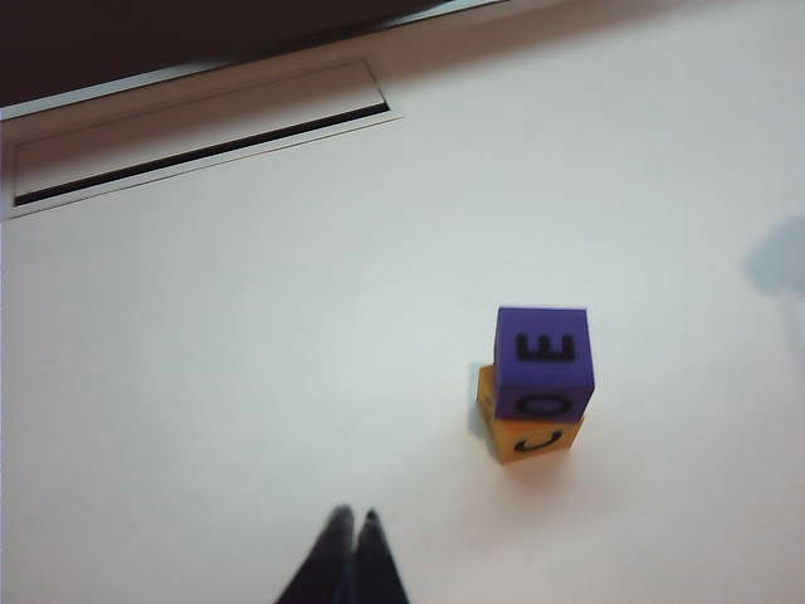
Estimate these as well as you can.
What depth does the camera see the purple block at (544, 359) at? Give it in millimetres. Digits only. 314
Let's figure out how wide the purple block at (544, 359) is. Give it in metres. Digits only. 0.051
